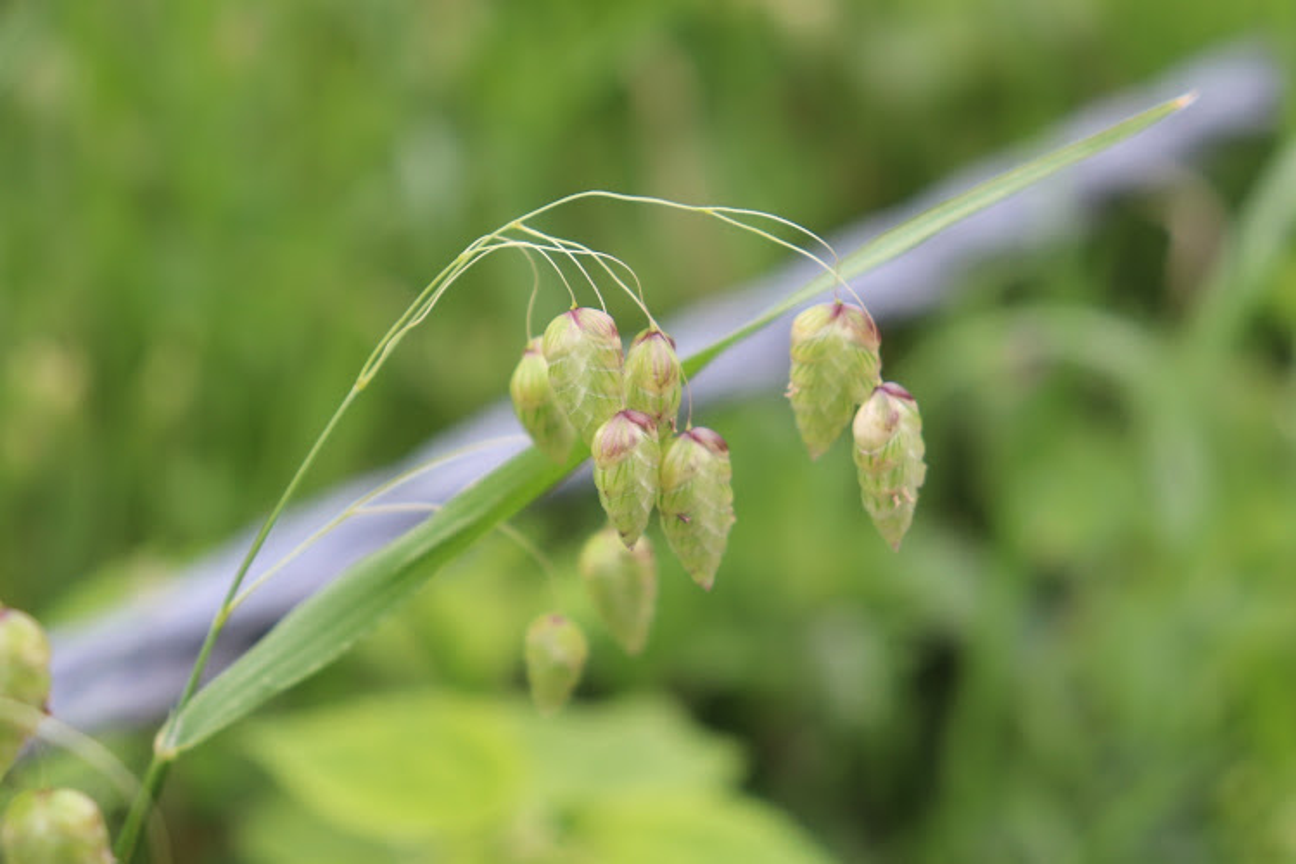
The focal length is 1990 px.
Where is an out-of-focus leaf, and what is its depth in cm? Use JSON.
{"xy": [481, 759], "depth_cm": 28.0}
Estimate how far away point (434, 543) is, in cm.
18.9
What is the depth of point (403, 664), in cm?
34.9
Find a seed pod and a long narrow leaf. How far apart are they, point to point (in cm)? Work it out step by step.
Seed pod: at (890, 458), depth ≈ 17.9 cm
Long narrow leaf: at (533, 477), depth ≈ 18.9 cm
Difference across the image ≈ 3.3 cm
Depth difference = 18.9 - 17.9 = 1.0 cm
Straight-line distance = sqrt(difference across the image^2 + depth difference^2) = sqrt(3.3^2 + 1.0^2) = 3.4 cm
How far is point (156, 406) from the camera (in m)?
0.40
